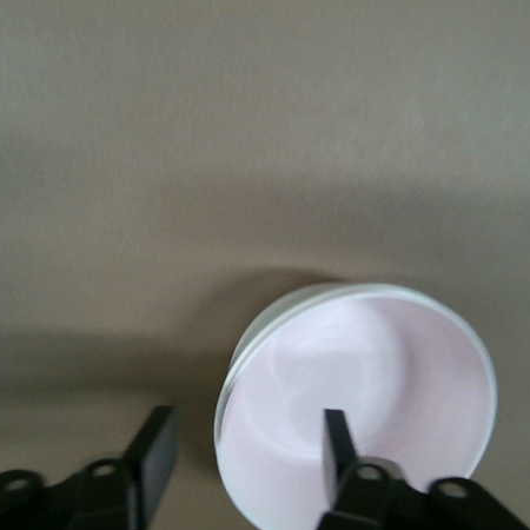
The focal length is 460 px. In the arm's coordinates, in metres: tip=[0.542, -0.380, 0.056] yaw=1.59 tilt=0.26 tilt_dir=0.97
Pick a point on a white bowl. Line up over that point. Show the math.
White bowl: pixel (379, 353)
Going straight down, the gripper lands at: (237, 408)
Error right in the image ≈ 0.067 m
Error up in the image ≈ 0.015 m
Image right, in the arm's axes = (cos(yaw), sin(yaw)) = (cos(1.59), sin(1.59)) = (-0.019, 1.000)
Image up, in the arm's axes = (-sin(yaw), cos(yaw)) = (-1.000, -0.019)
Move = error right × image right + error up × image up = 0.067 × (-0.019, 1.000) + 0.015 × (-1.000, -0.019) = (-0.016, 0.067) m
Target = tip + move = (0.542, -0.380) + (-0.016, 0.067) = (0.526, -0.313) m
Length of the move = √((-0.016)² + 0.067²) = 0.069 m
Lined up to begin with (within 0.02 m)? 0.069 ≥ 0.02, so no
